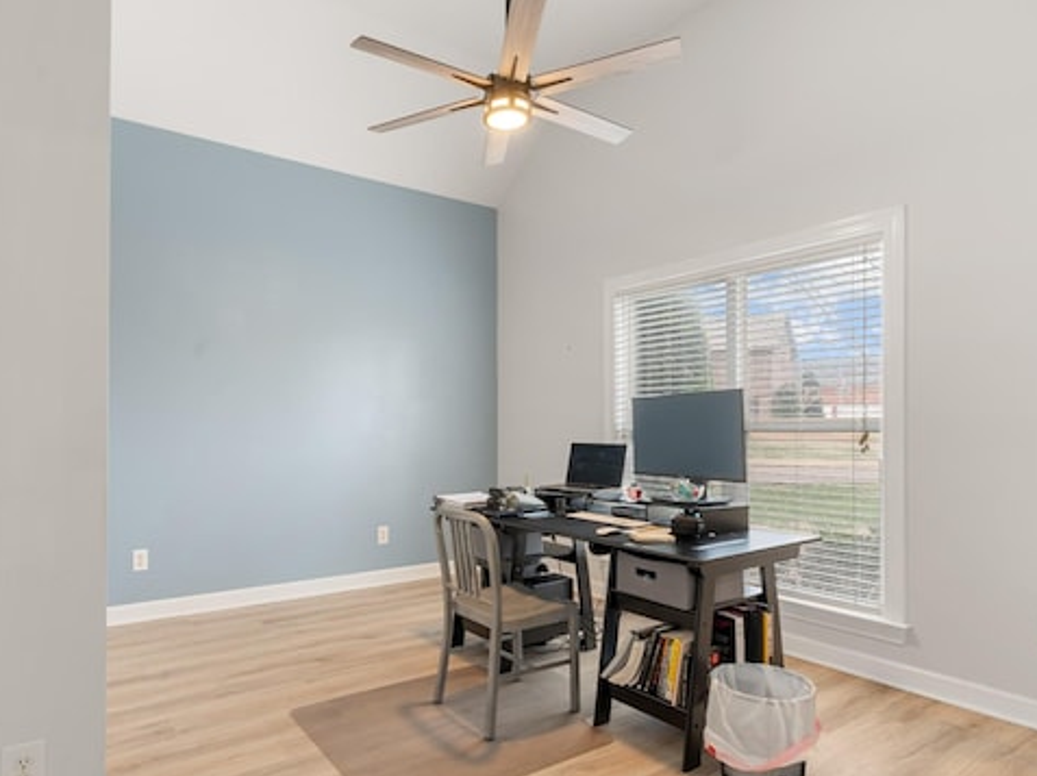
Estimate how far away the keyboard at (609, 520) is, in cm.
277.9
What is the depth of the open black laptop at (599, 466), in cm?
333.4
